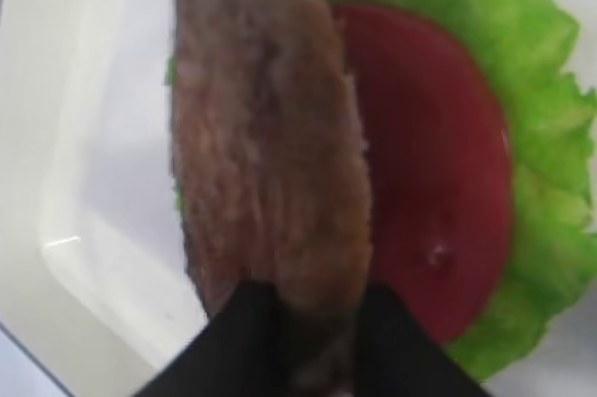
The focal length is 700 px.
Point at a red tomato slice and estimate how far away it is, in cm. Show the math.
Location: (426, 170)
Edge pixels: (413, 15), (457, 336)
Size in the image = √((457 − 413)² + (336 − 15)²) = 324 px
Real size ≈ 6.8 cm
Depth = focal length × real size ÷ size in the image = 700 × 6.8 ÷ 324 = 14.7 cm
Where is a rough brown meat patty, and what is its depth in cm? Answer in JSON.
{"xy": [270, 170], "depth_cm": 10.6}
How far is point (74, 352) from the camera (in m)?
0.243
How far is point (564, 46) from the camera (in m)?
0.136
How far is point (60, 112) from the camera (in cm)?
24.0
